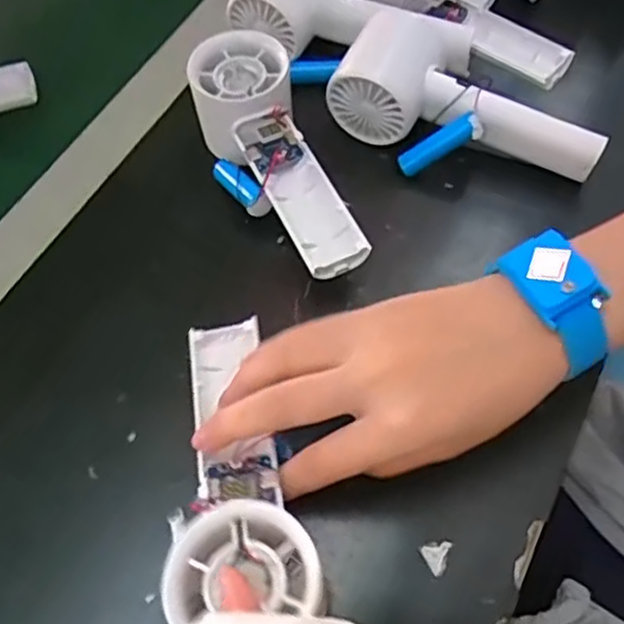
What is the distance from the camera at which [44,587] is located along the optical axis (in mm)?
298

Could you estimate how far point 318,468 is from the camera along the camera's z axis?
0.902ft

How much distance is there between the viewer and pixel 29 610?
0.293 metres

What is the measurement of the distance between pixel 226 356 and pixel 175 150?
15.2cm

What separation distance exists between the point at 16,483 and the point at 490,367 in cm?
23.0

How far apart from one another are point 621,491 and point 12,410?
0.392 metres

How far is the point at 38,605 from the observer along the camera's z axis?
294mm

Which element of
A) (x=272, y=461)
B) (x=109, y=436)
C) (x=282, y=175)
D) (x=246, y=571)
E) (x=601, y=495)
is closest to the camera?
(x=246, y=571)

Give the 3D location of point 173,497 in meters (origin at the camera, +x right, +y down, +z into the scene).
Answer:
(-0.065, 0.087, 0.312)

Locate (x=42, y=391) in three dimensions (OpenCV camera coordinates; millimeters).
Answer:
(-138, 41, 341)

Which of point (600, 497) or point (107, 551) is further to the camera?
point (600, 497)

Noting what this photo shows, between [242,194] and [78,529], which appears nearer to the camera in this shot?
[78,529]

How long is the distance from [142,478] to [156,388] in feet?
0.149

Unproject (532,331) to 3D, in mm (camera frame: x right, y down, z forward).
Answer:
(90, 8, 271)

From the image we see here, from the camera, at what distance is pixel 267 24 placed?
1.378ft

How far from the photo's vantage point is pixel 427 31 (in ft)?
1.309

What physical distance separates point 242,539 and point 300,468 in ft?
0.127

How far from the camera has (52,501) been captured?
0.317 meters

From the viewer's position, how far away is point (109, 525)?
308 mm

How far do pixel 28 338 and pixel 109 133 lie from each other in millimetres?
164

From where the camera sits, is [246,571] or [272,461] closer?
[246,571]

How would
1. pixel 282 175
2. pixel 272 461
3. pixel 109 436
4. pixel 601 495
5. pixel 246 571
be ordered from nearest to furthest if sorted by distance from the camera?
pixel 246 571, pixel 272 461, pixel 109 436, pixel 282 175, pixel 601 495

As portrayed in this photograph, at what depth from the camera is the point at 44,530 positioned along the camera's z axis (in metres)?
0.312
